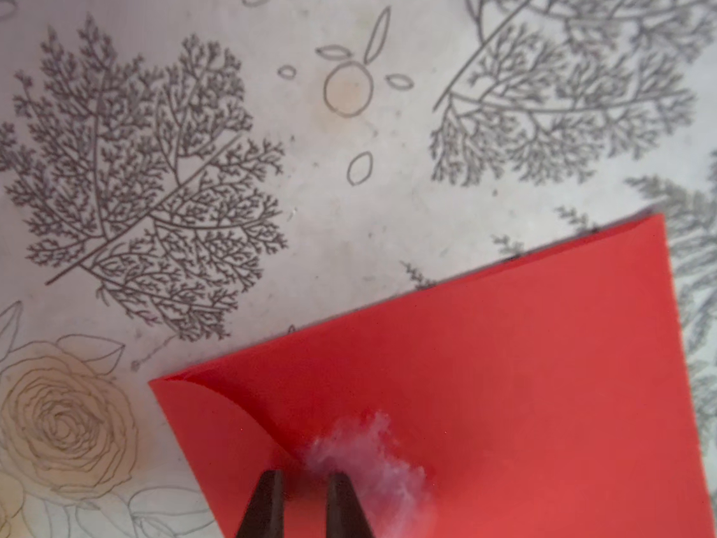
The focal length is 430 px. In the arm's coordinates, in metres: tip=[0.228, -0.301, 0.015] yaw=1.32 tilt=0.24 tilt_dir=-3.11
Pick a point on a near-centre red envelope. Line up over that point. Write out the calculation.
Near-centre red envelope: pixel (512, 377)
Where the gripper would land: (316, 477)
Offset right in the picture ≈ 0.041 m
Offset up in the picture ≈ 0.025 m
Picture right, in the arm's axes = (cos(yaw), sin(yaw)) = (cos(1.32), sin(1.32)) = (0.248, 0.969)
Picture up, in the arm's axes = (-sin(yaw), cos(yaw)) = (-0.969, 0.248)
Move = offset right · picture right + offset up · picture up = 0.041 · (0.248, 0.969) + 0.025 · (-0.969, 0.248) = (-0.014, 0.046) m
New position = tip + move = (0.228, -0.301) + (-0.014, 0.046) = (0.214, -0.255) m
Distance to move = √((-0.014)² + 0.046²) = 0.048 m
Lined up to begin with (within 0.02 m)? 0.048 ≥ 0.02, so no
